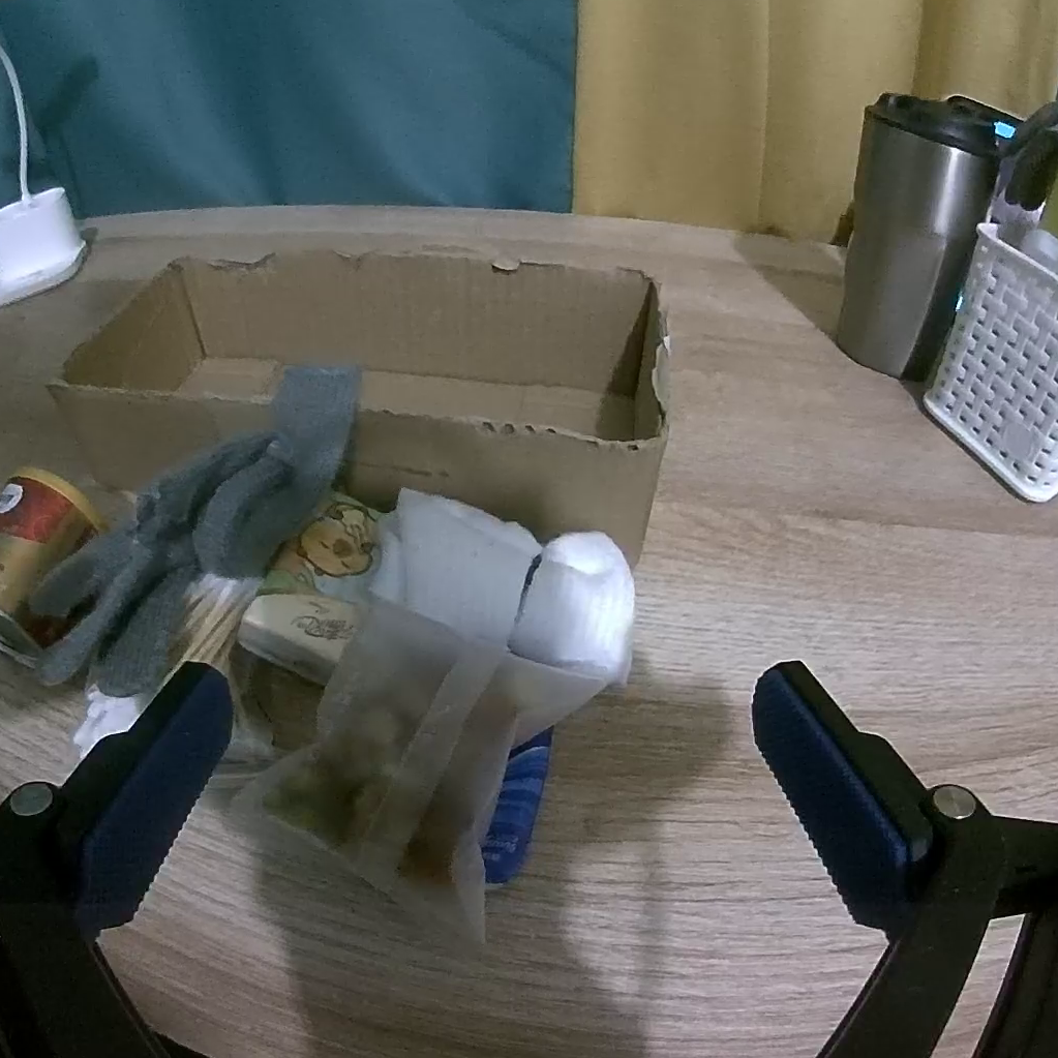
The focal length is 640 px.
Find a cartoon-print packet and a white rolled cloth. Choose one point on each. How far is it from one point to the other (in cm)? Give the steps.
Cartoon-print packet: pixel (324, 579), depth ≈ 20.0 cm
White rolled cloth: pixel (562, 599), depth ≈ 19.3 cm
Gap in the image plane ≈ 7.6 cm
Depth gap = 20.0 - 19.3 = 0.7 cm
Distance = sqrt(gap in the image plane^2 + depth gap^2) = sqrt(7.6^2 + 0.7^2) = 7.6 cm
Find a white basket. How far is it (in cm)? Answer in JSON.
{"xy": [1029, 361], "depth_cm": 22.5}
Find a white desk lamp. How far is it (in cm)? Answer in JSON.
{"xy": [30, 246], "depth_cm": 44.1}
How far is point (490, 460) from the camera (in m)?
0.20
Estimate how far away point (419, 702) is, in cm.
15.3
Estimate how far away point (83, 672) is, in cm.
20.1
